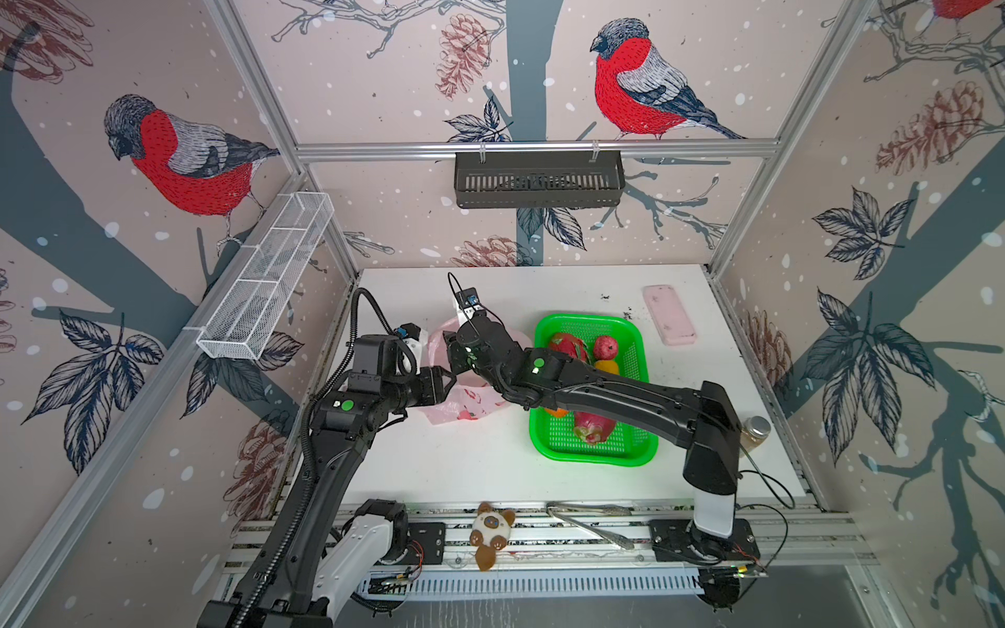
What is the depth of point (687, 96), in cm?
89.9
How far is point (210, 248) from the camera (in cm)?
72.8
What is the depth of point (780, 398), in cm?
98.2
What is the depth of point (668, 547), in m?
0.731
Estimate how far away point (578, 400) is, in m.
0.524
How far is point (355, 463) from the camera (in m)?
0.493
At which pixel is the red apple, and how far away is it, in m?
(605, 346), 0.972 m
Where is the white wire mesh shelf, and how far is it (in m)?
(272, 264), 0.827 m
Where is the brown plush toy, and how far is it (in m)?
(491, 529), 0.736 m
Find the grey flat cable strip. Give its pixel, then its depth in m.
(556, 508), 0.799 m
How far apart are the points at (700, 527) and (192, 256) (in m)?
1.008
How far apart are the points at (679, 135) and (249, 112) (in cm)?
102.0
